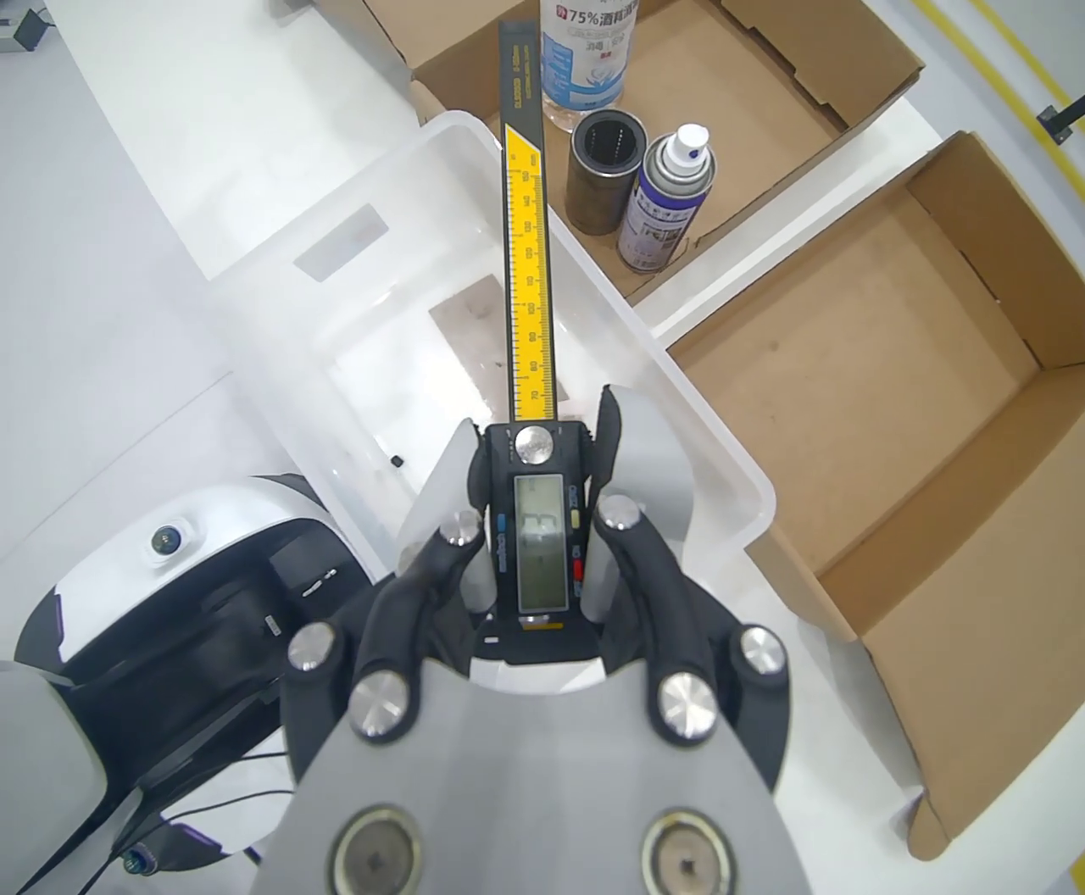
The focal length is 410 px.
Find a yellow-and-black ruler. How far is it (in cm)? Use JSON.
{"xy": [532, 386], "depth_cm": 12.7}
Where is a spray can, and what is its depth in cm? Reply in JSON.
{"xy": [676, 175], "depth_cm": 22.2}
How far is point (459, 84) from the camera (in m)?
0.291
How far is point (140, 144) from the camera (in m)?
0.329
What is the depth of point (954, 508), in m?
0.270
